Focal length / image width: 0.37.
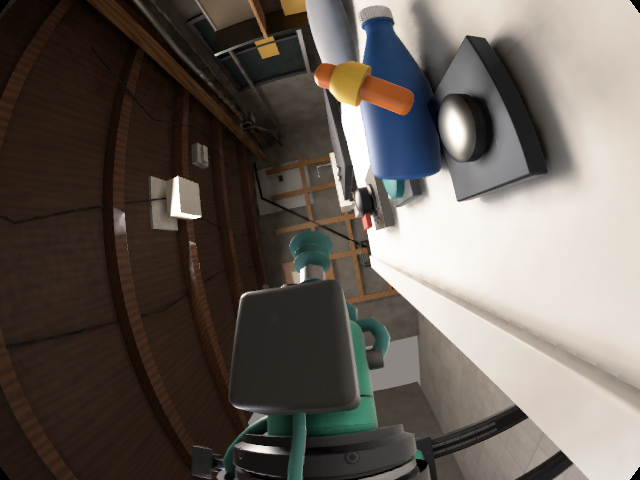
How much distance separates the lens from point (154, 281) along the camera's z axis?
1.459 m

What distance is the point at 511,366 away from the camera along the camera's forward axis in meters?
0.123

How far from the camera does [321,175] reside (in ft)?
13.303

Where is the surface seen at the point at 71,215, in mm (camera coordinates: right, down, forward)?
(-1401, -138, 796)

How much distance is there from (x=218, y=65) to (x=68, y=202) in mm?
2104

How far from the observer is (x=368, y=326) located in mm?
92

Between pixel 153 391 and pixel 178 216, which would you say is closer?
pixel 153 391

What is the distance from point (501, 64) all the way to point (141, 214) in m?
1.985

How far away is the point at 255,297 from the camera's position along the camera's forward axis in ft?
0.218

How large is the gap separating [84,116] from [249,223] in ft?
9.161

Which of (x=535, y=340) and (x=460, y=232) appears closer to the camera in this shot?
(x=535, y=340)

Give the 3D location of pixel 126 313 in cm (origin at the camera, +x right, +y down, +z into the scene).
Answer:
(-113.6, 43.1, 101.3)

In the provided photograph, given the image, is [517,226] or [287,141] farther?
[287,141]

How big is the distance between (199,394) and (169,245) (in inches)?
51.82

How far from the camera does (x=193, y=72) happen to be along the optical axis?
5.961 feet

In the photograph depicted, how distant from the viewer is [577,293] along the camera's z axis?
0.074m

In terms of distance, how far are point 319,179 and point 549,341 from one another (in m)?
4.123

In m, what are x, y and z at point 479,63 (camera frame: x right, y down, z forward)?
(0.098, -0.109, 0.093)

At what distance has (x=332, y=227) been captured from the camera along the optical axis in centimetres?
402.8

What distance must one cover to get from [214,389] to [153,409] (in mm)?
824

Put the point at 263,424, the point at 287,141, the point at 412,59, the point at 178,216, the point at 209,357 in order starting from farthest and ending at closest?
the point at 287,141
the point at 209,357
the point at 178,216
the point at 412,59
the point at 263,424

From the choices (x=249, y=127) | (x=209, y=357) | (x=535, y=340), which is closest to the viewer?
(x=535, y=340)

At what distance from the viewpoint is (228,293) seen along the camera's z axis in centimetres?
258.1
